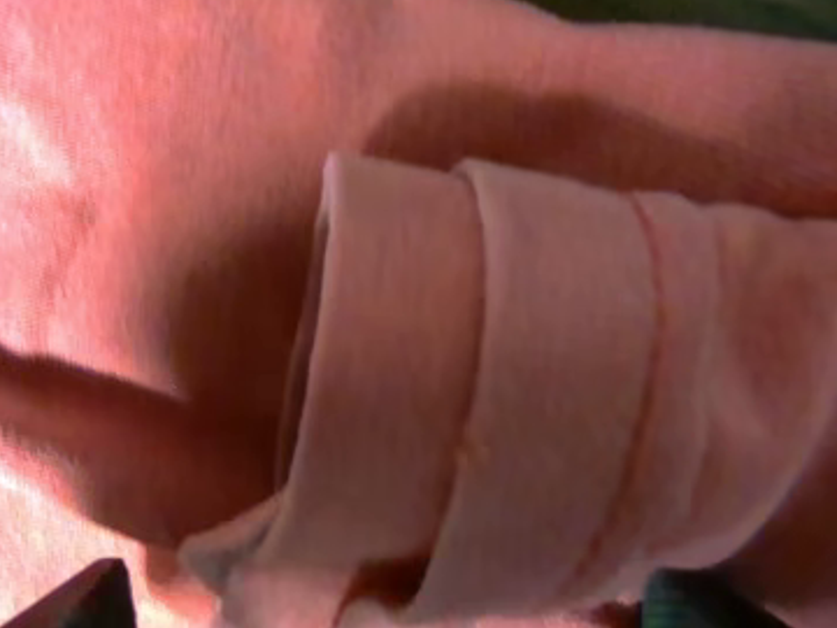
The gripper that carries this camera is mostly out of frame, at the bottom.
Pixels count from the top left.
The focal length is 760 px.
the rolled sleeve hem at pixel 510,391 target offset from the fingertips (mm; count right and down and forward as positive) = [11, -39, -13]
